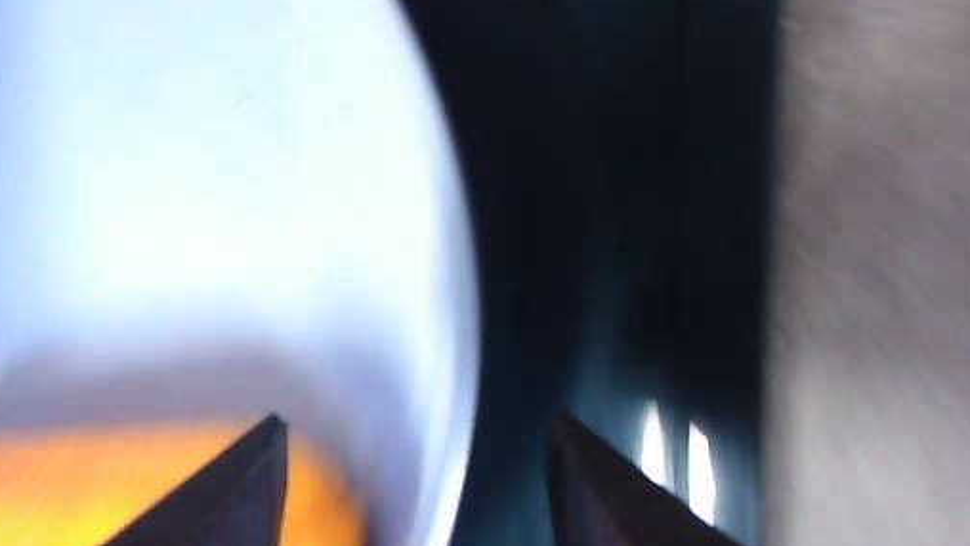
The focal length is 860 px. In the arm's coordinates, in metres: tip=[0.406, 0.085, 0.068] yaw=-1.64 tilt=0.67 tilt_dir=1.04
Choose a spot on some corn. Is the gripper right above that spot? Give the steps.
Corn: pixel (73, 522)
Spot straight below the gripper: (530, 390)
Offset right in the picture ≈ -0.063 m
Offset up in the picture ≈ -0.022 m
Picture right, in the arm's axes = (cos(yaw), sin(yaw)) = (cos(-1.64), sin(-1.64)) = (-0.069, -0.998)
Picture up, in the arm's axes = (-sin(yaw), cos(yaw)) = (0.998, -0.069)
Move = offset right × picture right + offset up × picture up = -0.063 × (-0.069, -0.998) + (-0.022) × (0.998, -0.069) = (-0.018, 0.064) m
Target = tip + move = (0.406, 0.085) + (-0.018, 0.064) = (0.388, 0.149) m
Length of the move = √((-0.018)² + 0.064²) = 0.066 m
Lined up (within 0.02 m)? 0.066 ≥ 0.02, so no
